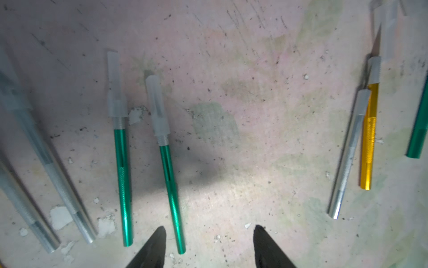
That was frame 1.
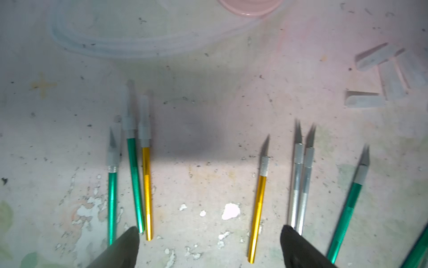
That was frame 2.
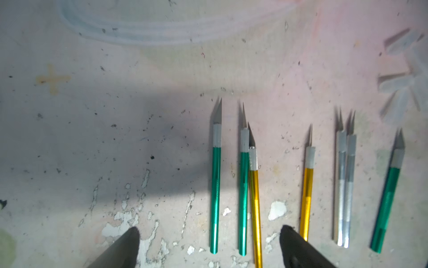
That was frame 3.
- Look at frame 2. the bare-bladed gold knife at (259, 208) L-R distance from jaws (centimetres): right 5.5
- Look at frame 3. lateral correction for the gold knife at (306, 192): right
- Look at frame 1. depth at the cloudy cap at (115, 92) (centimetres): 10.2
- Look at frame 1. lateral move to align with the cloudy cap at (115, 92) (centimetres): left 6.4
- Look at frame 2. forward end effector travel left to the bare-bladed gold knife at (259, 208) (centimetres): 5.5
